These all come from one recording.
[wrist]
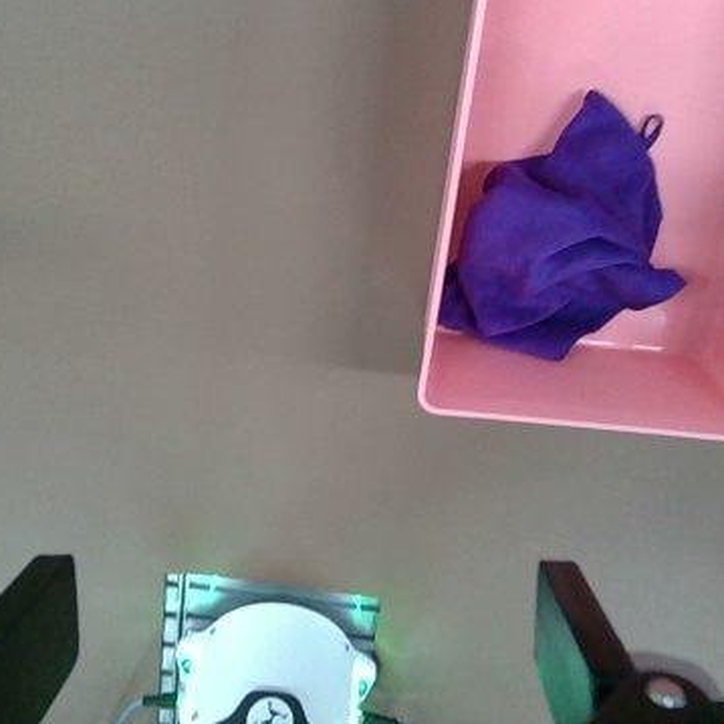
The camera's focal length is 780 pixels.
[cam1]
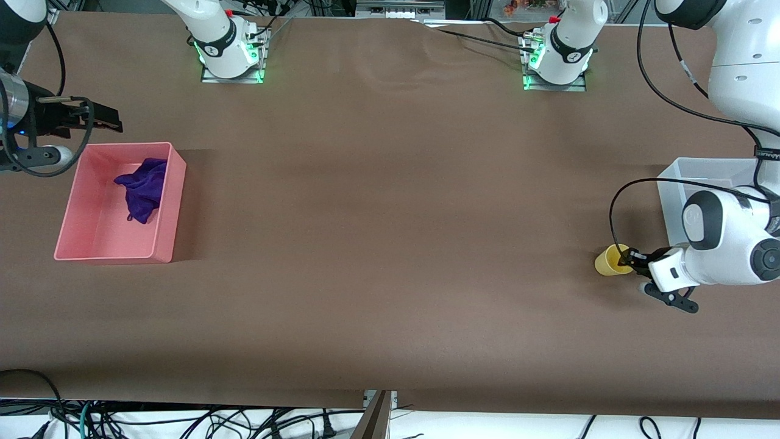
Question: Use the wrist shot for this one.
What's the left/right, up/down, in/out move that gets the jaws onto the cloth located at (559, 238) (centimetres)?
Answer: right 13.7, up 5.4, forward 34.1

